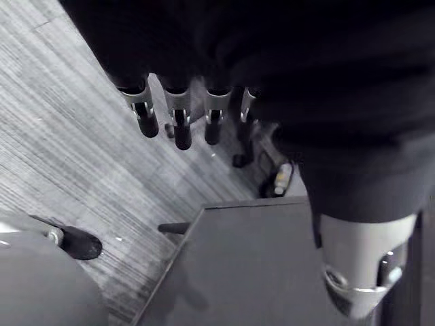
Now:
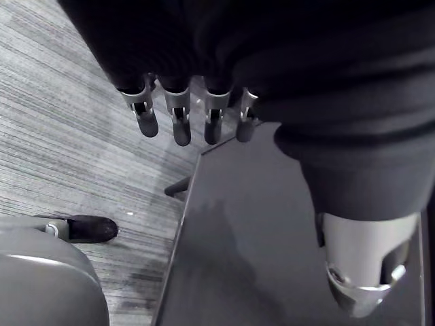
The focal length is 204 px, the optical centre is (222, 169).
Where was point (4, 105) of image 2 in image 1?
[46, 110]
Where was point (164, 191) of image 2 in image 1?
[158, 227]
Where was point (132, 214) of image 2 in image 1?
[121, 240]
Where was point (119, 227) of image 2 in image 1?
[104, 250]
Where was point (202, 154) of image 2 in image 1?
[205, 209]
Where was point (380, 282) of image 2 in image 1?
on the gripper
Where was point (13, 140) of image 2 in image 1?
[42, 142]
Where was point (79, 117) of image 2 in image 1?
[107, 138]
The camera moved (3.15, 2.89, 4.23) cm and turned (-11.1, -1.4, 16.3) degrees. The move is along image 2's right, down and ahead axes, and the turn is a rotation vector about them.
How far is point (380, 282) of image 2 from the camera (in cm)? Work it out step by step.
Same point in image 1: it moves with the camera, so can't triangulate
Estimated depth ≈ 6.5 cm
